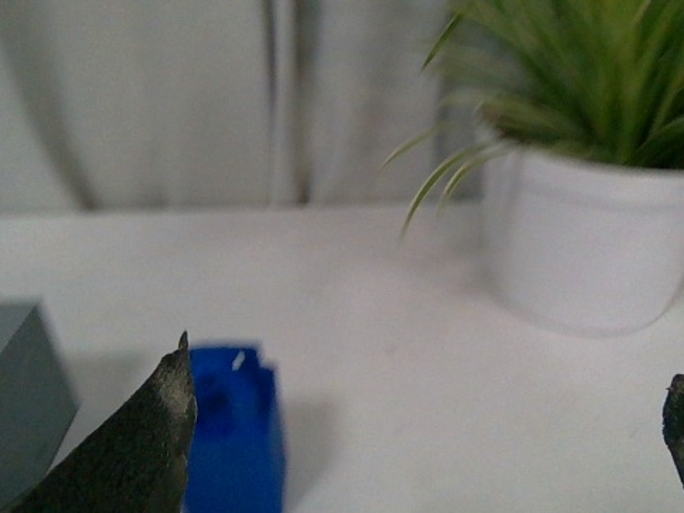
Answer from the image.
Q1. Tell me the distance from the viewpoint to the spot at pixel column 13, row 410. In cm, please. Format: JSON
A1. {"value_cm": 27.8}

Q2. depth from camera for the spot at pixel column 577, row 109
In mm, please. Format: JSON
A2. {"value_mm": 366}

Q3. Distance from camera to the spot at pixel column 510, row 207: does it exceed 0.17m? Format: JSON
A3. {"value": true}

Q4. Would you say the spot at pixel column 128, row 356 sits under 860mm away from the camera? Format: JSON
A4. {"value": true}

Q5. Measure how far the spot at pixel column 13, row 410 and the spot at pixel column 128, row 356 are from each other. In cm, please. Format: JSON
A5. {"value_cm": 11.3}

